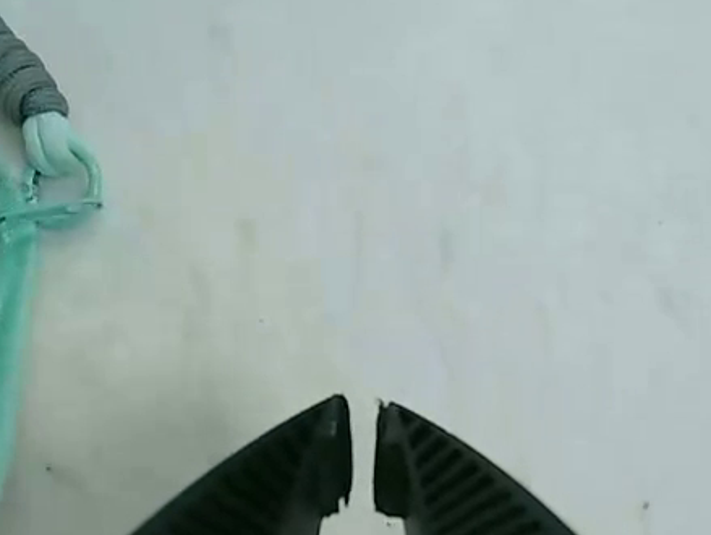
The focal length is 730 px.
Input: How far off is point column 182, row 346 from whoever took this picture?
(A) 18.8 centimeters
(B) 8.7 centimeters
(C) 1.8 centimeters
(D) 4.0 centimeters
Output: (A) 18.8 centimeters
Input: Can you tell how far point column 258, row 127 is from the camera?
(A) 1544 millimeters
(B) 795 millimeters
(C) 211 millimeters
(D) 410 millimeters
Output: (C) 211 millimeters
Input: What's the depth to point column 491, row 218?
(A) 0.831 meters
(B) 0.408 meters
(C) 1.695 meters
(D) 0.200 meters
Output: (D) 0.200 meters
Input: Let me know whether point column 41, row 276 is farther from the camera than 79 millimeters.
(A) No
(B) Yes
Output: (B) Yes
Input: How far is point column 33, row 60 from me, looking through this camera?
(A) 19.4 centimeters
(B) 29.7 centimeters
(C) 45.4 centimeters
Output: (A) 19.4 centimeters
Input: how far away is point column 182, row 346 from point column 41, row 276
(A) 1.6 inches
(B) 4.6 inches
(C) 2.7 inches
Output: (A) 1.6 inches
